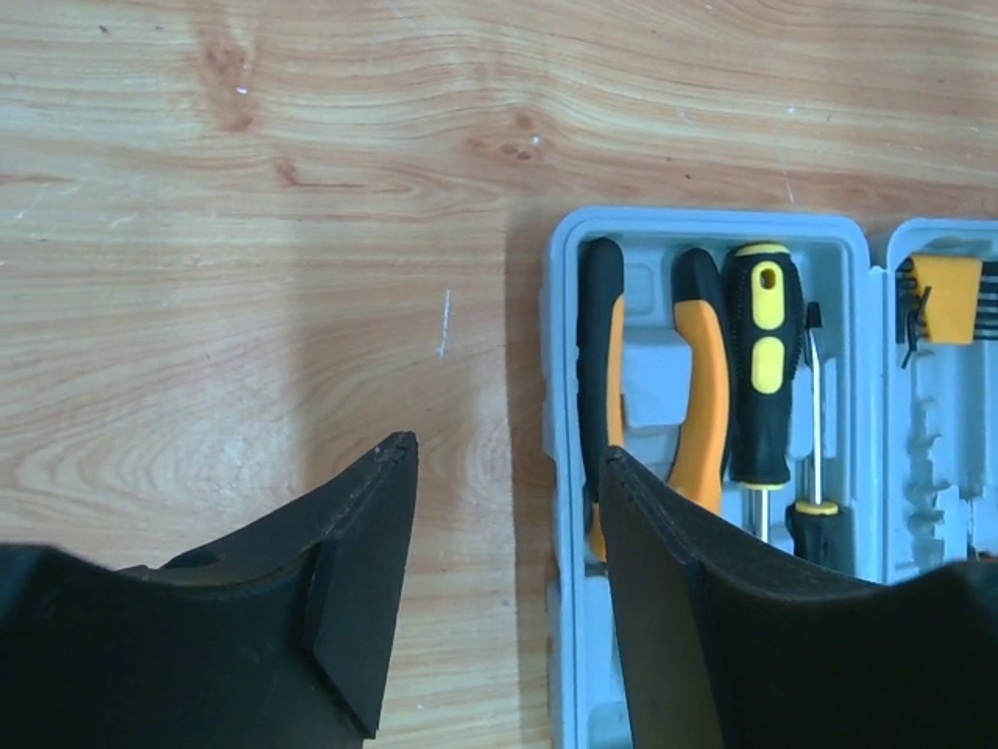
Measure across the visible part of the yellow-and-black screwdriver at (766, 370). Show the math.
Actual size ~ 9.8 cm
Opposite edges: (763, 244), (770, 520)
Size in the image = sqrt((770 - 763)**2 + (520 - 244)**2) = 276 px
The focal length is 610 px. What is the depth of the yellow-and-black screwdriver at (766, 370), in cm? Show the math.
Distance from the camera = focal length * actual size / size in the image = 610 * 9.8 / 276 = 21.7 cm
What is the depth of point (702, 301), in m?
0.202
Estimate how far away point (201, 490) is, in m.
0.181
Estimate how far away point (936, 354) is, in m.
0.245
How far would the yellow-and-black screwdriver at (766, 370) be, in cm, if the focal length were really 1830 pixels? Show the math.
Distance from the camera = focal length * actual size / size in the image = 1830 * 9.8 / 276 = 65.0 cm
